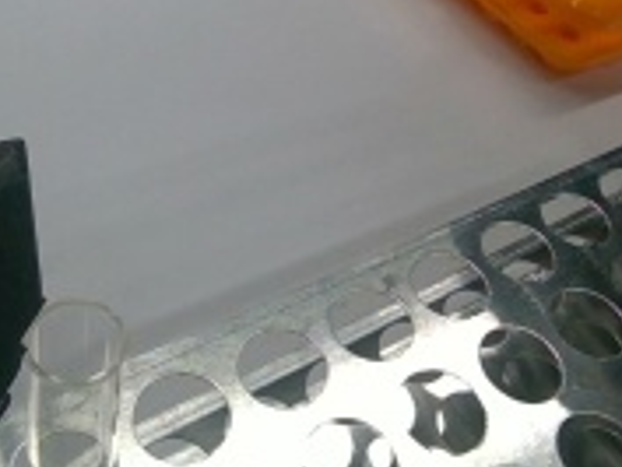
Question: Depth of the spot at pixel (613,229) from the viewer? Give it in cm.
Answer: 20.2 centimeters.

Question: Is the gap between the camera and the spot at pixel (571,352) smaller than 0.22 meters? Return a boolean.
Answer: True

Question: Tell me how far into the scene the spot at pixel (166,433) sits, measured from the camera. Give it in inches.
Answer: 5.7 inches.

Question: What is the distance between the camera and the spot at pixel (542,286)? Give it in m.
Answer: 0.185 meters.

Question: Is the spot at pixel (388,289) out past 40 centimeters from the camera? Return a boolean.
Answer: False

